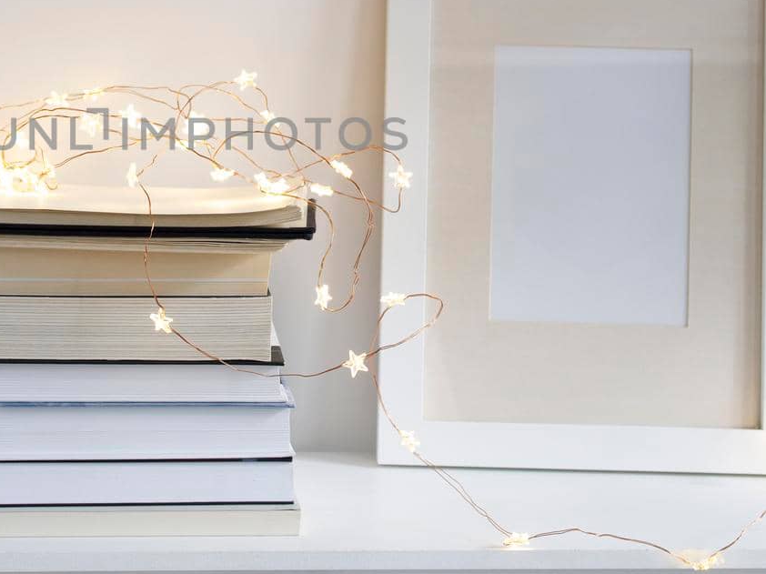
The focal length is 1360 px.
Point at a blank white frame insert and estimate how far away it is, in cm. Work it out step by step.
Pixel: (591, 186)
Edges: (588, 323), (591, 49)
Size in pixels = sqrt((591 - 588)^2 + (323 - 49)^2) = 274 px
Actual size ≈ 15.2 cm
Distance = focal length * actual size / size in pixels = 1360 * 15.2 / 274 = 75.4 cm
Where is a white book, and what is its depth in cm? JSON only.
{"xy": [56, 520], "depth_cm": 63.4}
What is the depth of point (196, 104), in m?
0.765
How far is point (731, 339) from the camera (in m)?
0.751
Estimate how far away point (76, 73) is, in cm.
76.7
